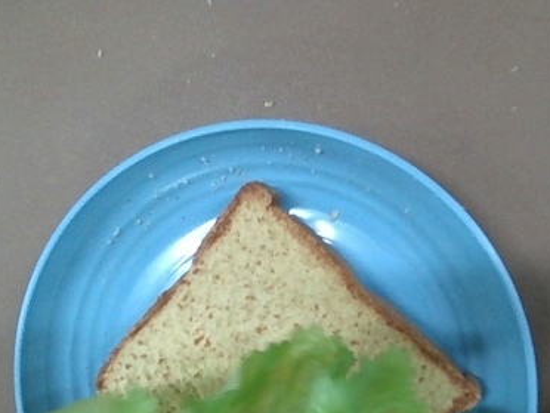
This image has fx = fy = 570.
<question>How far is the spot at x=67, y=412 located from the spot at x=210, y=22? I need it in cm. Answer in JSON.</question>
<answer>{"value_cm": 16.2}</answer>
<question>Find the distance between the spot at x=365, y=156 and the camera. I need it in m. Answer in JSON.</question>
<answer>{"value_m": 0.203}</answer>
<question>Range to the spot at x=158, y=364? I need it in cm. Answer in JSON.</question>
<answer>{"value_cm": 21.9}</answer>
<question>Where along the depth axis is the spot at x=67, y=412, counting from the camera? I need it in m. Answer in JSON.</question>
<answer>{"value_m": 0.175}</answer>
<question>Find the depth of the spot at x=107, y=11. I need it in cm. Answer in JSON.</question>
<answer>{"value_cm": 25.8}</answer>
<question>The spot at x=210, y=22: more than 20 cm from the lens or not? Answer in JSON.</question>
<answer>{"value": true}</answer>
